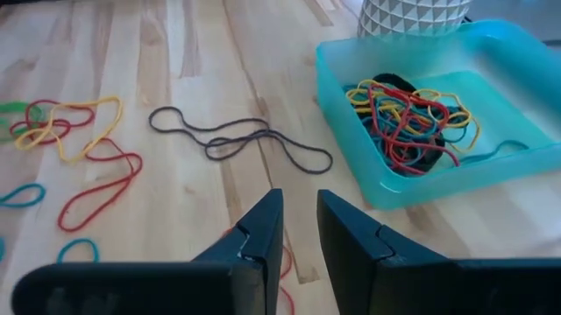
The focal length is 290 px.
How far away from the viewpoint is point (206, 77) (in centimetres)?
37.7

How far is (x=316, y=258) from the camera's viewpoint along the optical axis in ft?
0.77

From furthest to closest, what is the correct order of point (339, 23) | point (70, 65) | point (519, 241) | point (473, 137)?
point (339, 23), point (70, 65), point (473, 137), point (519, 241)

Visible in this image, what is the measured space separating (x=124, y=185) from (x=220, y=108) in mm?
134

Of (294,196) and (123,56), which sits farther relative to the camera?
(123,56)

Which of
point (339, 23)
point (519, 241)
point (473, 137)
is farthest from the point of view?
point (339, 23)

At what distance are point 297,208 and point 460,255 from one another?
14.2cm

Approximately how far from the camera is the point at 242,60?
400mm

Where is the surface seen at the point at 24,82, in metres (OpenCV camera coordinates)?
(-0.327, -0.094, 0.364)

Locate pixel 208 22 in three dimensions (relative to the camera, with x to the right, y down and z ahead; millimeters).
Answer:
(-116, -218, 465)

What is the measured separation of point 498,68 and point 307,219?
0.34 m

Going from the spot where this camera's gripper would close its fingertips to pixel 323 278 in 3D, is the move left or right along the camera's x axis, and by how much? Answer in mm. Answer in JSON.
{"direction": "right", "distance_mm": 25}

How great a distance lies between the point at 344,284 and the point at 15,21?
636mm

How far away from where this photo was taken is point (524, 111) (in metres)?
0.34

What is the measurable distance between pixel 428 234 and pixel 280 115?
0.19 meters

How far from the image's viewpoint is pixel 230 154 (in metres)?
0.30

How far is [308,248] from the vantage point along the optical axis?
240 millimetres

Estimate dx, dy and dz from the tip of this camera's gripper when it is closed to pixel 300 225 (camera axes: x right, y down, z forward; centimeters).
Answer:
(0.8, 4.3, 14.3)

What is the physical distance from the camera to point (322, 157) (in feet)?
0.98

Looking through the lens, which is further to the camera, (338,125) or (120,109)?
(120,109)

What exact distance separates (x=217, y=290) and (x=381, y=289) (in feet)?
0.12

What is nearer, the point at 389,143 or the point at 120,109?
the point at 389,143

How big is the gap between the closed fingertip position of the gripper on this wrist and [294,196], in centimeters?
16.2

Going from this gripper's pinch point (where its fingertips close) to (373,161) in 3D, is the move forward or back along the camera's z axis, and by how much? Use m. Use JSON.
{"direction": "forward", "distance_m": 0.120}

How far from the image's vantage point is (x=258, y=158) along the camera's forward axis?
0.30 m

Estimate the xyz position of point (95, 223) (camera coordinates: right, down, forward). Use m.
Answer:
(-0.162, 0.060, 0.250)

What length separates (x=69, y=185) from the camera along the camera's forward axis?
27.3cm
